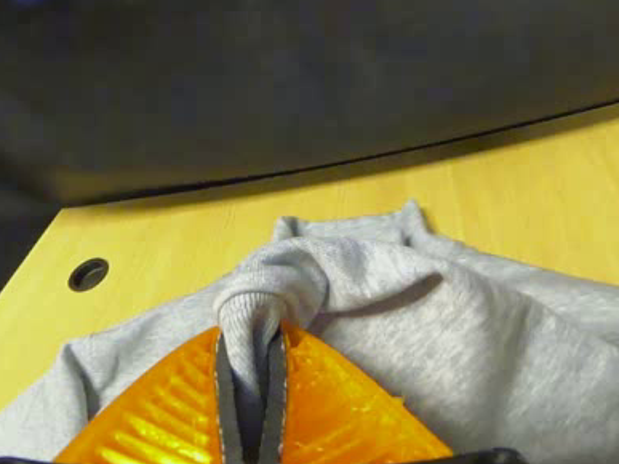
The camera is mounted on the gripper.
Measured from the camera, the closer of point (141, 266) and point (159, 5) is point (159, 5).
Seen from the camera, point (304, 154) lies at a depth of 52.3 cm.
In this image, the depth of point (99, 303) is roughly 50.8 cm.
